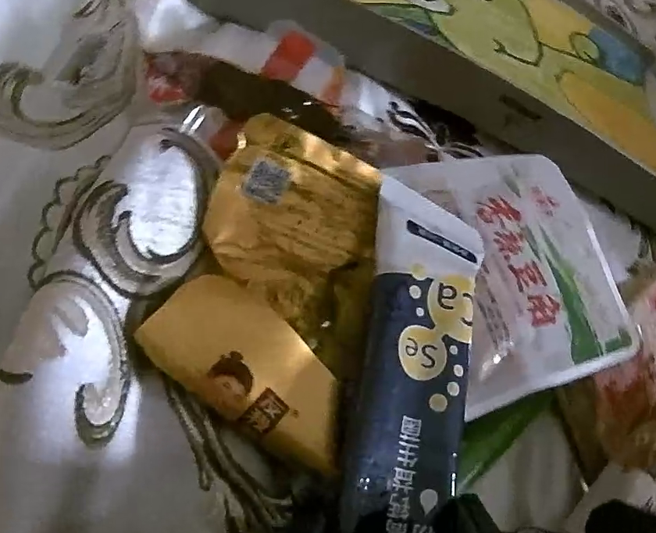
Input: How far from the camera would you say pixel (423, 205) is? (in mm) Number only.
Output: 186
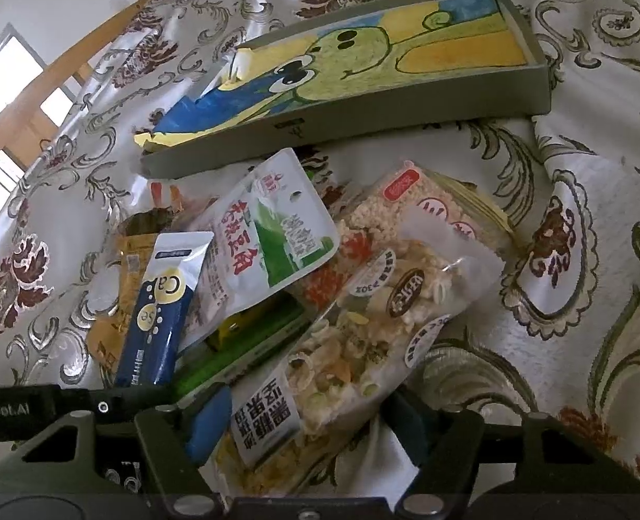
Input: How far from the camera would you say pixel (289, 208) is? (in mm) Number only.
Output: 212
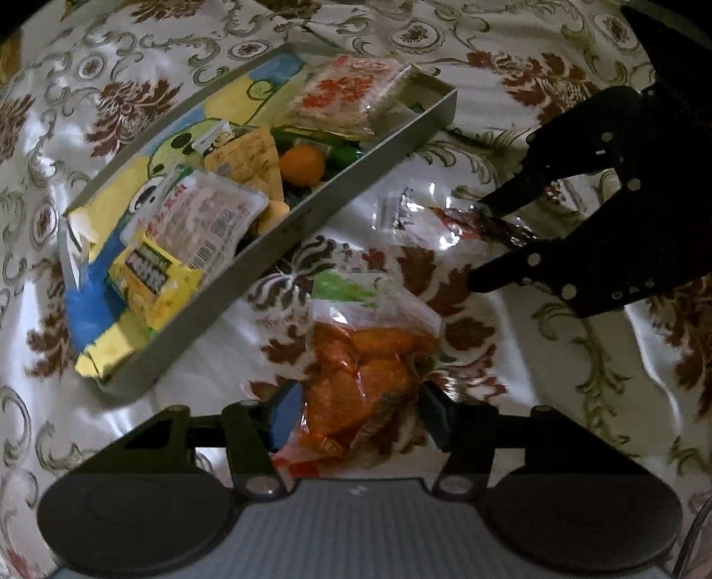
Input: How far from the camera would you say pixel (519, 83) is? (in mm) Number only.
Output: 255
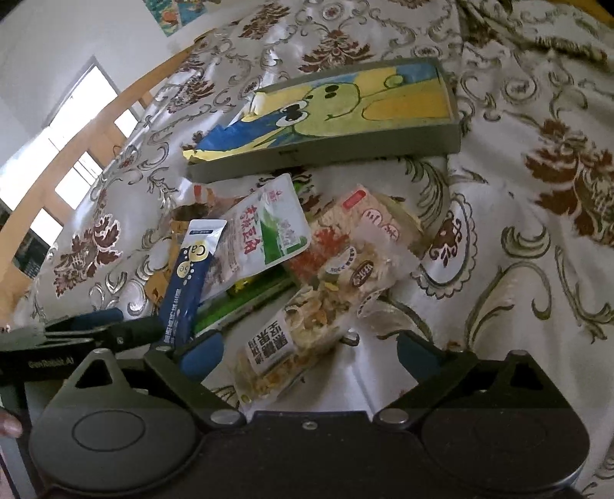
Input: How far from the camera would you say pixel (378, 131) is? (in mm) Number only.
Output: 249
